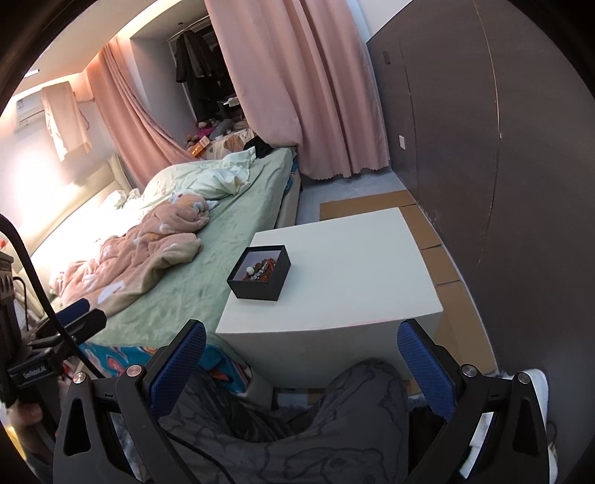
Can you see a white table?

Yes

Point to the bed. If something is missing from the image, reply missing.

column 208, row 261

